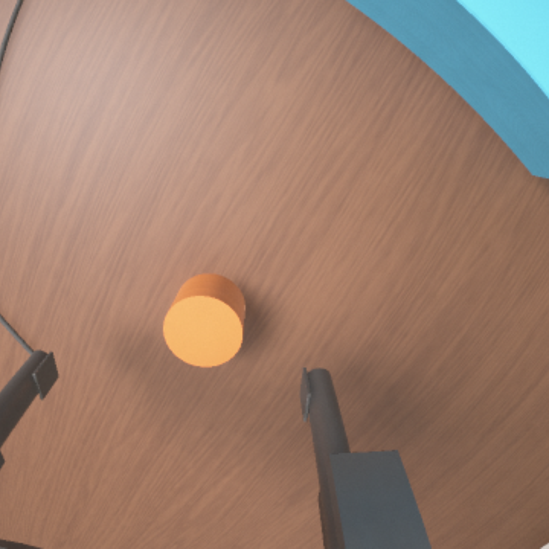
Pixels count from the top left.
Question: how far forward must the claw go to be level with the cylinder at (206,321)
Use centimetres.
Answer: 1.6

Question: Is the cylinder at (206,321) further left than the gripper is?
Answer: No.

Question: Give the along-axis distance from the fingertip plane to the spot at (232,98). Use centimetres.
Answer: 4.5

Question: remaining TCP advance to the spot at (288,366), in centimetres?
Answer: 4.1

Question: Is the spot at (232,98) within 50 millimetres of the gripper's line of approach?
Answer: No.

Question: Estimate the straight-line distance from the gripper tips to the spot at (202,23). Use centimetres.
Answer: 14.4

